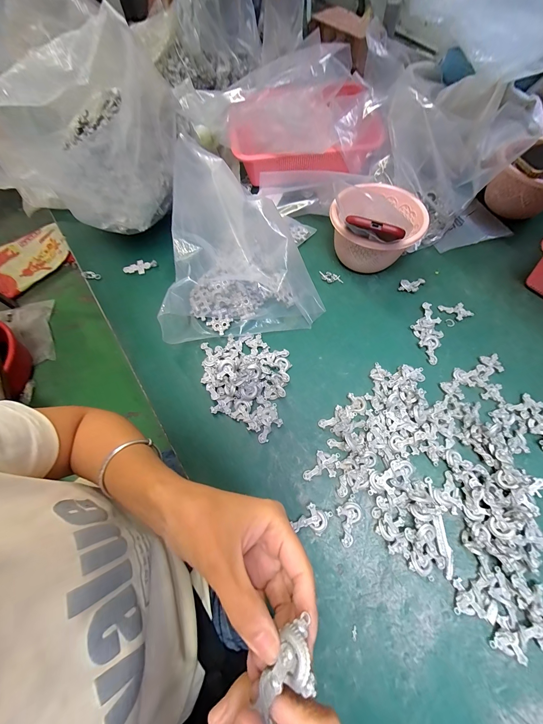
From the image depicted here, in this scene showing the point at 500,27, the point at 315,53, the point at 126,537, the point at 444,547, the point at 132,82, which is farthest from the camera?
the point at 500,27

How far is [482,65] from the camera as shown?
0.442 m

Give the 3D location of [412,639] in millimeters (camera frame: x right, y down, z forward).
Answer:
(139, 274, 258)

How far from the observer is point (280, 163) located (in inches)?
20.08

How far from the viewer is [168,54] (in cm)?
62.8

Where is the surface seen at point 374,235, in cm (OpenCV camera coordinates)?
(14.3, -17.6, 36.4)

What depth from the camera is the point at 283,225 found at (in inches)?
14.22

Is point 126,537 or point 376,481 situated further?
point 376,481

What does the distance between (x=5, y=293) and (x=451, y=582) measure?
6.636ft

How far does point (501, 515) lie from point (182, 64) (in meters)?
1.074

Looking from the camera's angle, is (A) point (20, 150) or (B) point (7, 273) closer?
(A) point (20, 150)

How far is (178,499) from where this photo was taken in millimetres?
183

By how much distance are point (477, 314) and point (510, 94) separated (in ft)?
1.314

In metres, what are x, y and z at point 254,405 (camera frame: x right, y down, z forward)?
(-0.023, 0.060, 0.359)

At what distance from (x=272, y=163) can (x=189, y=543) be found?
0.612 metres

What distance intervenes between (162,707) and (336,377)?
402 millimetres

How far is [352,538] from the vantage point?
29.0 centimetres

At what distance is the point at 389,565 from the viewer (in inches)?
11.19

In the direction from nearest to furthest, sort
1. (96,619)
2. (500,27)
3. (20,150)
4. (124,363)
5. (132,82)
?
(96,619) → (132,82) → (500,27) → (20,150) → (124,363)

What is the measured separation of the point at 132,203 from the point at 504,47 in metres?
0.668

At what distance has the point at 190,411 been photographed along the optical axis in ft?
1.203

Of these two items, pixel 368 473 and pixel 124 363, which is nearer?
pixel 368 473

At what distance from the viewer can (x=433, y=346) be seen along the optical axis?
398 mm
